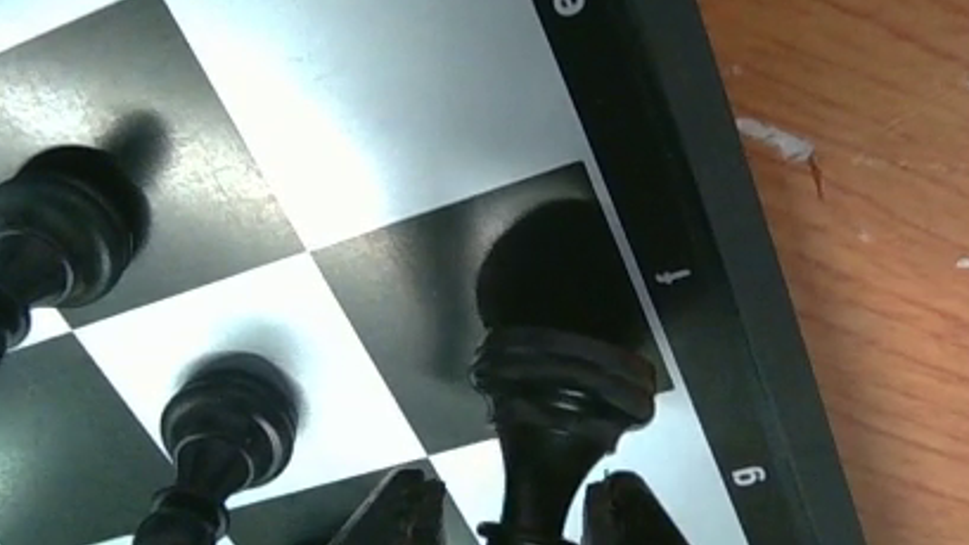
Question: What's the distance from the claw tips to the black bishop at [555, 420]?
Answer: 1.1 centimetres

